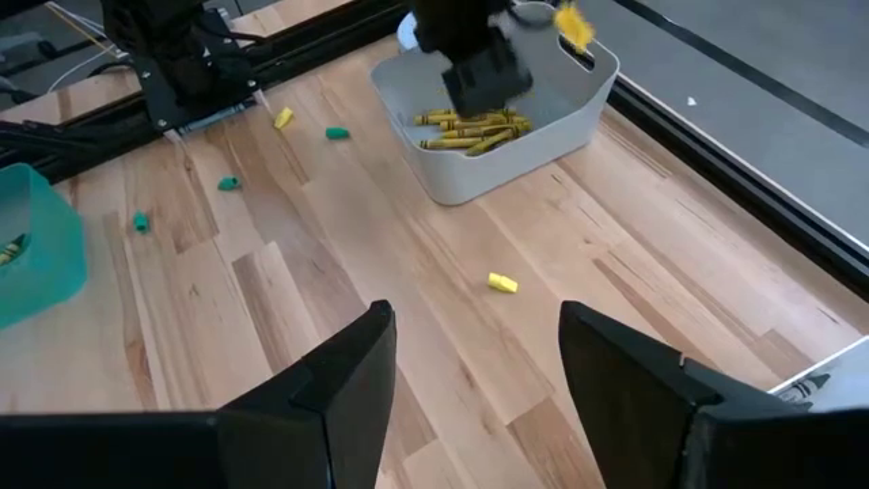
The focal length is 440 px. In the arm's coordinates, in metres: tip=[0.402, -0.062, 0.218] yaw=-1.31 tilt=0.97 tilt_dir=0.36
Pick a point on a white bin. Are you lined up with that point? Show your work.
White bin: pixel (565, 127)
Going straight down, the gripper lands at: (504, 461)
Error right in the picture ≈ 0.076 m
Error up in the picture ≈ 0.264 m
Picture right, in the arm's axes = (cos(yaw), sin(yaw)) = (cos(-1.31), sin(-1.31)) = (0.258, -0.966)
Picture up, in the arm's axes = (-sin(yaw), cos(yaw)) = (0.966, 0.258)
Move = error right × picture right + error up × picture up = 0.076 × (0.258, -0.966) + 0.264 × (0.966, 0.258) = (0.275, -0.005) m
New position = tip + move = (0.402, -0.062) + (0.275, -0.005) = (0.677, -0.067) m
Distance to move = √(0.275² + (-0.005)²) = 0.275 m
Lined up (within 0.02 m)? 0.275 ≥ 0.02, so no
